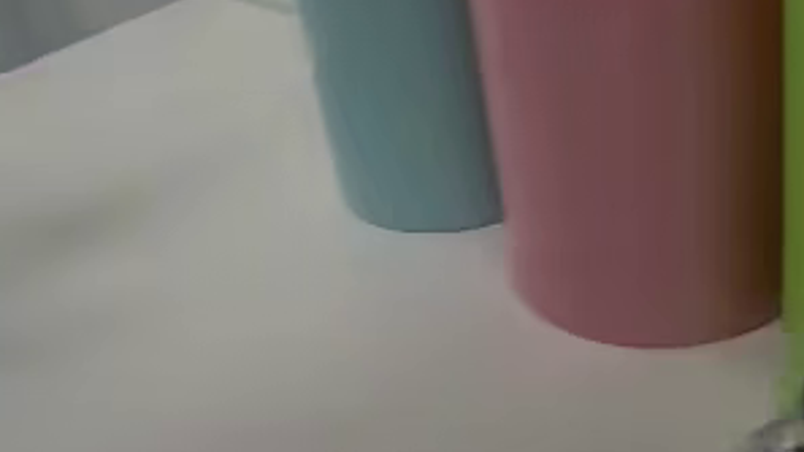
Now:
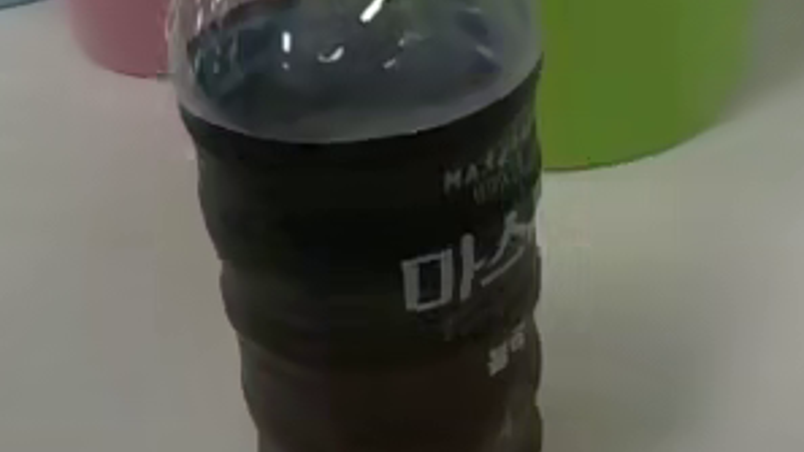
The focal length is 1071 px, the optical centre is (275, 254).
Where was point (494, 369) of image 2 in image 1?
out of view
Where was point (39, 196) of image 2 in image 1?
[492, 451]
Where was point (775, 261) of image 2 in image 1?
out of view
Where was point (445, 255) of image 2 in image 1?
out of view
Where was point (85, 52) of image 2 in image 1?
[525, 297]
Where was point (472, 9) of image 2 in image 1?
out of view
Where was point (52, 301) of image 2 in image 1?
out of view
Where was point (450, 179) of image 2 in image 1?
out of view
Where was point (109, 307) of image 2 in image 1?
out of view
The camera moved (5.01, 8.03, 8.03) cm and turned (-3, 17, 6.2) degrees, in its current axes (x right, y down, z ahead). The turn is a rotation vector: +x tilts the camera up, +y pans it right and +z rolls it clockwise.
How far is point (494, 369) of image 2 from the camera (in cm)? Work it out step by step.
In image 1: out of view, so can't triangulate
Depth by eye ~ 21.7 cm
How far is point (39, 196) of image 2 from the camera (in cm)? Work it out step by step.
In image 1: (492, 451)
Lens distortion: small
With the camera's turn undone = (492, 451) rotated by (3, -17, -6.2) degrees = (188, 383)
Shift in y = 383 - 196 = 187 px
Pixels from centre = 383 - 254 = 129 px
Depth = (focal length * move down - pixels from centre * move ahead) / shift = (1071 * 8.03 - 129 * 8.03) / 187 = (8600.13 - 1035.87) / 187 = 7564.26 / 187 = 40.5 cm
